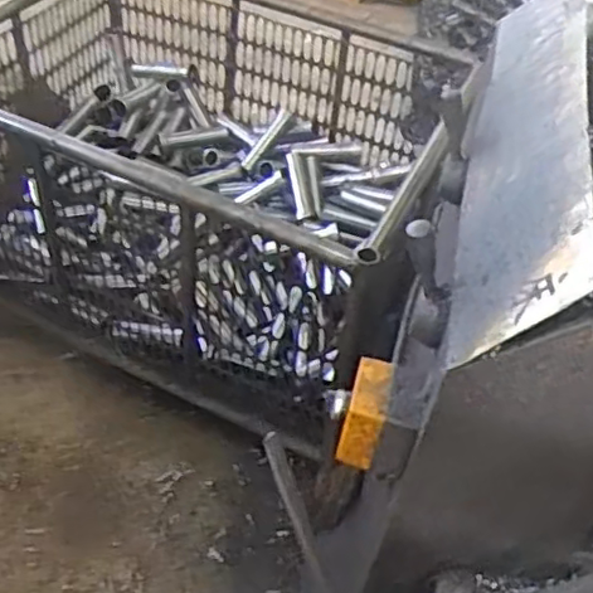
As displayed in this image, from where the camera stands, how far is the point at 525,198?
0.62m

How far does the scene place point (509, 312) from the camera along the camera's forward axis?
55.7 cm

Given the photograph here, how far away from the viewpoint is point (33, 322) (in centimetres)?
177.5

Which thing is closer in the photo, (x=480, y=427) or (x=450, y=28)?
(x=480, y=427)

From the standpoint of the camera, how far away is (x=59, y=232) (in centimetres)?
170.1

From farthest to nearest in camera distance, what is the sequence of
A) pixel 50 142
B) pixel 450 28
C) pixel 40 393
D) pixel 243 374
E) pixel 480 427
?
1. pixel 450 28
2. pixel 40 393
3. pixel 243 374
4. pixel 50 142
5. pixel 480 427

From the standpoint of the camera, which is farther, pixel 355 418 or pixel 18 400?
pixel 18 400

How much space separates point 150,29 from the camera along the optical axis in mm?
1884

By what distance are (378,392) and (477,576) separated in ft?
0.73

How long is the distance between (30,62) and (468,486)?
145.4 cm

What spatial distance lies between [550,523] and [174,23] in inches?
61.45

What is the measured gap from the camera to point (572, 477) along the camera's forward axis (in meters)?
0.63

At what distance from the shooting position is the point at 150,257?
1.68m

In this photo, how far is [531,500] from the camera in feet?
2.19

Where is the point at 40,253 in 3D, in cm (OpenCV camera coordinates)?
(-57.7, -9.7, 169.8)

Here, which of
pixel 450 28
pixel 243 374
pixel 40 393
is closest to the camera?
pixel 243 374

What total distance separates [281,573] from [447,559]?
32.49 inches

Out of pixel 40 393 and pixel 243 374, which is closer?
pixel 243 374

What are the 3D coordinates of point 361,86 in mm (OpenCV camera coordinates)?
(157, -504, 1790)

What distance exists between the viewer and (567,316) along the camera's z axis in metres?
0.52

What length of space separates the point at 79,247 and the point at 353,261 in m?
0.79

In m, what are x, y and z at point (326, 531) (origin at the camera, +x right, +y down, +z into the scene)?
(0.058, 0.456, 1.518)

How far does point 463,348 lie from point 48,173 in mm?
1303
